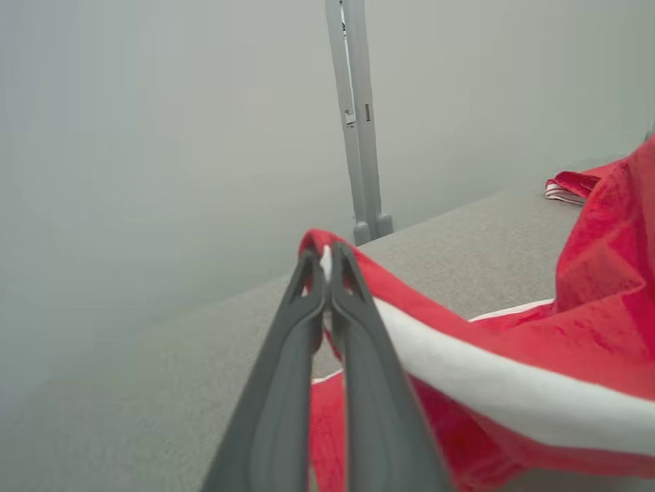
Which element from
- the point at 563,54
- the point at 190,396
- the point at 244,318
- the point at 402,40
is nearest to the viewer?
the point at 190,396

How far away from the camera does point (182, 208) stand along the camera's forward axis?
24.10 inches

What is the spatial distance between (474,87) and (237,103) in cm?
52.8

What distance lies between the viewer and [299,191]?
0.69 meters

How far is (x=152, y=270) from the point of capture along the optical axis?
0.64 metres

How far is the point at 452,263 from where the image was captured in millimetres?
423

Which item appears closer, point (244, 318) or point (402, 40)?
point (244, 318)

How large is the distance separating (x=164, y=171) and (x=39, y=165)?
188 millimetres

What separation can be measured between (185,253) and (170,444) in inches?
17.15

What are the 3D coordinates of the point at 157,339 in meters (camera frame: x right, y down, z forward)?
(-0.204, 0.112, 0.392)

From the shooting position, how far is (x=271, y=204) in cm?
67.9

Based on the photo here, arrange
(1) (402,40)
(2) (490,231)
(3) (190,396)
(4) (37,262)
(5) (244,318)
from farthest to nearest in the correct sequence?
(1) (402,40) → (4) (37,262) → (2) (490,231) → (5) (244,318) → (3) (190,396)

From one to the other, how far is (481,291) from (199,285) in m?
0.55

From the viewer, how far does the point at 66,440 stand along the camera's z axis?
295mm

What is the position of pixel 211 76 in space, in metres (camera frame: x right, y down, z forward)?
(-0.193, -0.285, 0.536)

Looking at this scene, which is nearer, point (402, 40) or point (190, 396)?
point (190, 396)

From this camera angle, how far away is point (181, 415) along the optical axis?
0.966ft

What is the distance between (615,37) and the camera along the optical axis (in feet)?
2.74

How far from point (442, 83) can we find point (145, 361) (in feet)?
2.43

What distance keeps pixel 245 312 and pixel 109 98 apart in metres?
0.41

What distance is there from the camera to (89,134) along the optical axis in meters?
0.50

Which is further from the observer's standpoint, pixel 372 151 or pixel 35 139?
pixel 372 151

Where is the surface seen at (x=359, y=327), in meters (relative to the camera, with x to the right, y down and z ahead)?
(0.007, 0.019, 0.079)
